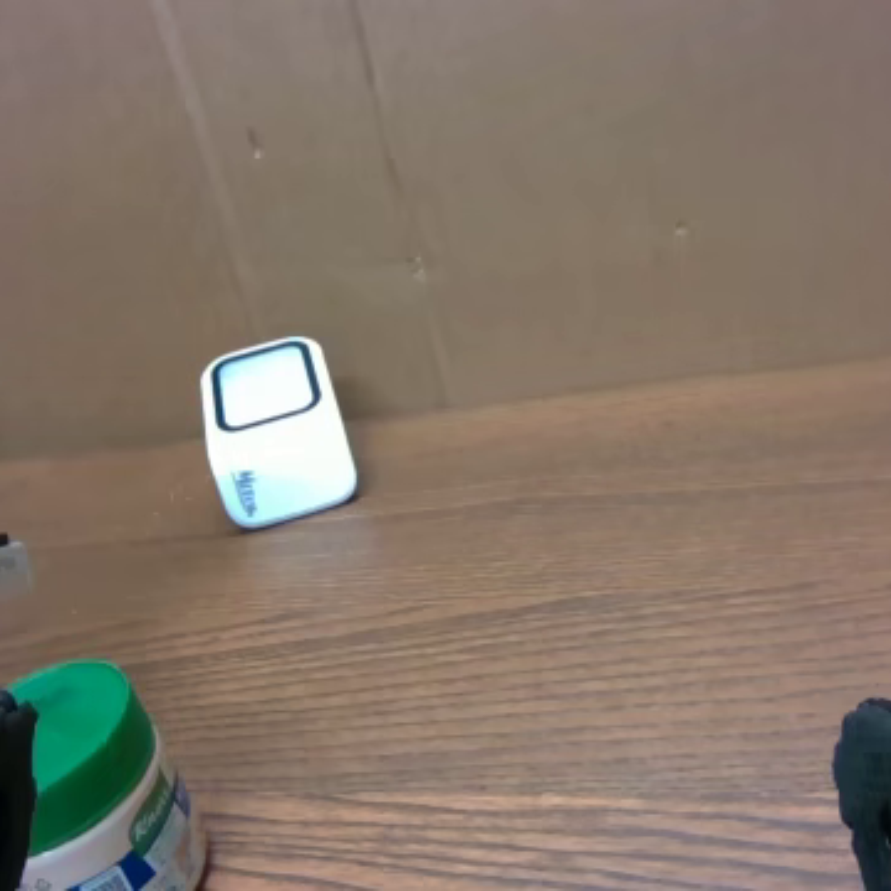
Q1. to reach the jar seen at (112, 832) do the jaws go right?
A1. No

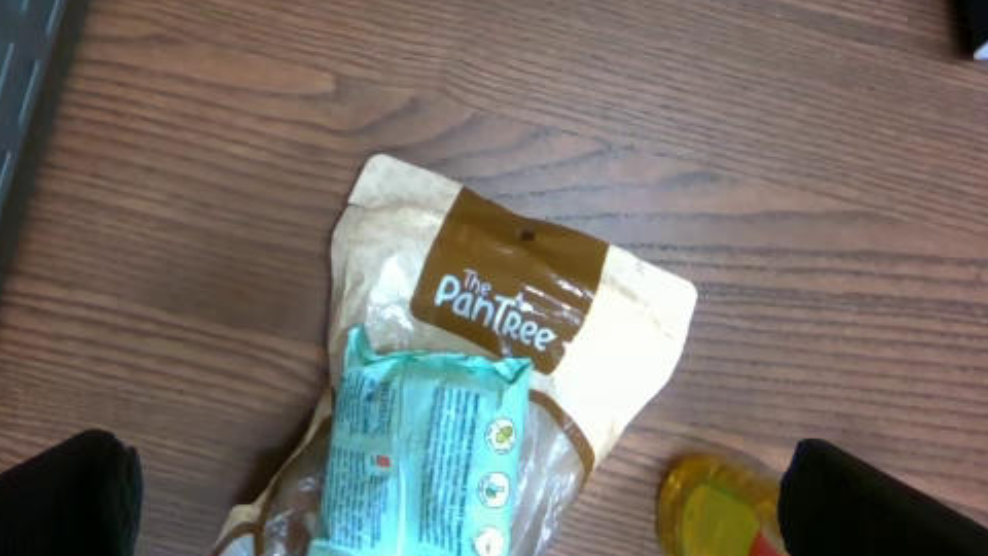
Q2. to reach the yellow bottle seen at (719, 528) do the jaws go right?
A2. Yes

